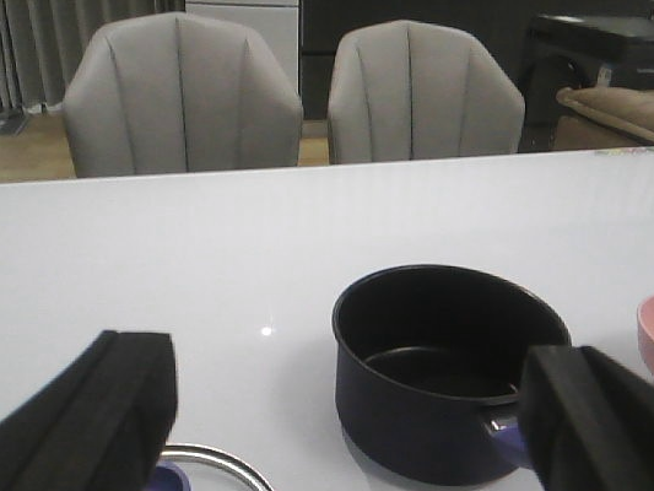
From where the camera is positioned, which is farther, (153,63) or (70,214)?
(153,63)

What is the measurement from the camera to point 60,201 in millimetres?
816

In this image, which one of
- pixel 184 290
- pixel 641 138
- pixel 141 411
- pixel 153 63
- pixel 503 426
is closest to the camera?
pixel 141 411

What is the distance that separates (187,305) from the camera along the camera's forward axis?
1.982 feet

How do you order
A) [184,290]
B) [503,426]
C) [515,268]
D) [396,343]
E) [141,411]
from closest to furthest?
[141,411] → [503,426] → [396,343] → [184,290] → [515,268]

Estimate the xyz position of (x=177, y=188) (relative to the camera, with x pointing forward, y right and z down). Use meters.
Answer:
(0.873, -0.213, -0.081)

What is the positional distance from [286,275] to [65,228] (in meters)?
0.288

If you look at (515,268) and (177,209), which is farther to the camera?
(177,209)

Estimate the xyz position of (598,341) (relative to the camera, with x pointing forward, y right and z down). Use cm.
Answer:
(56.8, 25.7, 9.1)

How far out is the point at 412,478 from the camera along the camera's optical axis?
415mm

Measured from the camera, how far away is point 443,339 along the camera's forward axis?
1.757 feet

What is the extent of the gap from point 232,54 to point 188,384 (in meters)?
0.840

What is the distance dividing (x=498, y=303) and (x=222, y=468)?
0.243 m

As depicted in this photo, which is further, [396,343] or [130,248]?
[130,248]

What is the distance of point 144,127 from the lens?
1.149 m

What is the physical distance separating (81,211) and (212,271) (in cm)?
23.8

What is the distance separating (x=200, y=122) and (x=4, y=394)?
79.2 cm

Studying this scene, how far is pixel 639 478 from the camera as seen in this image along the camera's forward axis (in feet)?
0.259

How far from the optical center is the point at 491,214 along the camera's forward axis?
830 millimetres

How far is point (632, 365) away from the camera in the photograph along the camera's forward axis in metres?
0.533

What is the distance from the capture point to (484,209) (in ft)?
2.776

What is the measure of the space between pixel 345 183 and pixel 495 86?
538mm

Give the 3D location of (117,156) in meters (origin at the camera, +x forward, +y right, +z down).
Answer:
(1.113, -0.377, -0.161)
